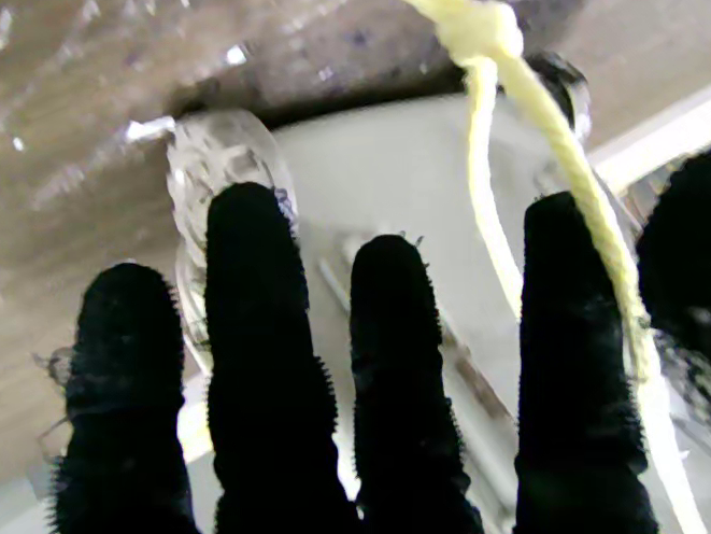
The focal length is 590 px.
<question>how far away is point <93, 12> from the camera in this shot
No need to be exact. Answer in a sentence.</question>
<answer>The distance between the lens and point <93, 12> is 0.15 m.</answer>
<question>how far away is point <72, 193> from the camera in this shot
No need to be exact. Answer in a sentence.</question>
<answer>The distance between the lens and point <72, 193> is 0.21 m.</answer>
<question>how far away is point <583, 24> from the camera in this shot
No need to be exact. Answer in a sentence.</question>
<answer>The distance between the lens and point <583, 24> is 0.29 m.</answer>
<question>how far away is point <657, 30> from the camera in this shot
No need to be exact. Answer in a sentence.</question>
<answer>The distance between the lens and point <657, 30> is 0.36 m.</answer>
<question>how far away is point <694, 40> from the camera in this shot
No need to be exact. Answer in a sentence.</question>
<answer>The distance between the lens and point <694, 40> is 0.42 m.</answer>
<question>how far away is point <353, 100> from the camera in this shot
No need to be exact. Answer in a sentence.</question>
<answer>The distance between the lens and point <353, 100> is 0.25 m.</answer>
